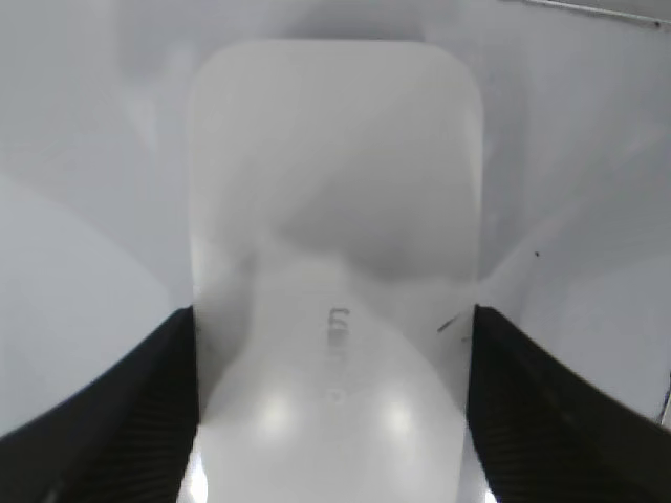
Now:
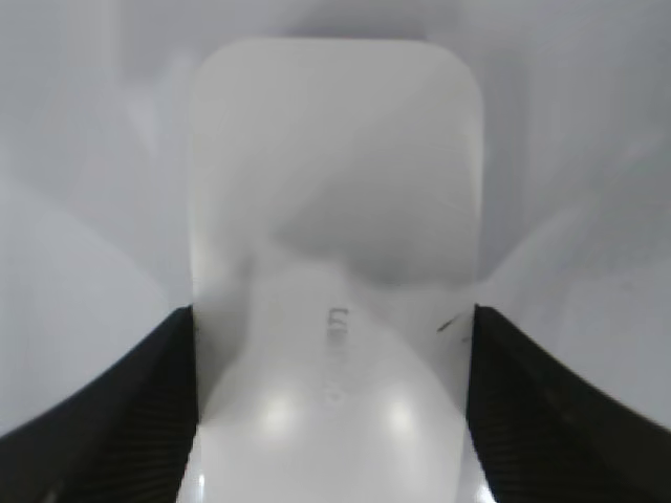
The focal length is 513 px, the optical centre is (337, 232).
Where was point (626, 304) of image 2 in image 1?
[588, 363]
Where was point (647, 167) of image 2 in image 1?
[606, 239]
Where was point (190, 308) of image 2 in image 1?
on the gripper
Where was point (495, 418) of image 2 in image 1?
on the gripper
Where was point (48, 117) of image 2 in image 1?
[62, 184]
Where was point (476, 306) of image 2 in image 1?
on the gripper
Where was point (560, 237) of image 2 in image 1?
[525, 300]
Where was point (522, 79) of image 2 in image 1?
[490, 159]
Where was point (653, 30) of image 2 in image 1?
[611, 119]
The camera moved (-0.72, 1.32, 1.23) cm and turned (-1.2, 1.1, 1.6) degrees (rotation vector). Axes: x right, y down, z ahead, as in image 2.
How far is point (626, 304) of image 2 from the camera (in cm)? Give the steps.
In image 1: (588, 363)
Lens distortion: small
Corrected for the turn = (588, 363) rotated by (1.2, -1.1, -1.6) degrees = (578, 344)
Parallax in x = 578 - 626 = -48 px
Pixels from centre = 578 - 337 = 241 px
Depth = (focal length · move right - pixels from centre · move ahead) / parallax = (513 · (-0.72) - 241 · 1.23) / (-48) = (-369.36 - 296.43) / (-48) = -665.79 / (-48) = 13.9 cm
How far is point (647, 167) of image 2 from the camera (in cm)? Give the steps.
In image 1: (606, 239)
Lens distortion: small
Corrected for the turn = (606, 239) rotated by (1.2, -1.1, -1.6) degrees = (594, 221)
Parallax in y = 221 - 167 = 54 px
Pixels from centre = 221 - 232 = -11 px
Depth = (focal length · move down - pixels from centre · move ahead) / parallax = (513 · 1.32 - (-11) · 1.23) / 54 = (677.16 - (-13.53)) / 54 = 690.69 / 54 = 12.8 cm
